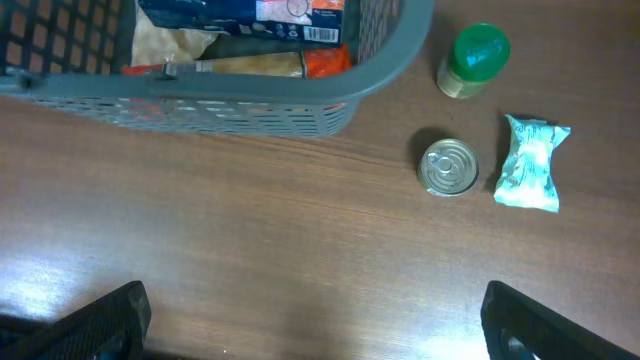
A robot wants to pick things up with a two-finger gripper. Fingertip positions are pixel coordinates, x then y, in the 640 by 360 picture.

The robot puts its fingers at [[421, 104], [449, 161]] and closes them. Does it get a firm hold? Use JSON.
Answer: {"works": false, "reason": "finger_hits_object"}

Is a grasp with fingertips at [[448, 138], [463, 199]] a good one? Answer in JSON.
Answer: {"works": true}

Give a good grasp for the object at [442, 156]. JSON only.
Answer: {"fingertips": [[428, 142], [459, 199]]}

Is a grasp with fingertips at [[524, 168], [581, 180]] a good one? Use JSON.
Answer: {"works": false, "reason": "finger_hits_object"}

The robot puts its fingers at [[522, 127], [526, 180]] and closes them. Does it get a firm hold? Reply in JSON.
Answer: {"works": false, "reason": "too_narrow"}

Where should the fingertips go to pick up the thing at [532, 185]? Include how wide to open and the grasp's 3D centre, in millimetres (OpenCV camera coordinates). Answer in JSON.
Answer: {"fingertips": [[491, 154], [555, 170]], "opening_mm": 86, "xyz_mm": [285, -23, 445]}

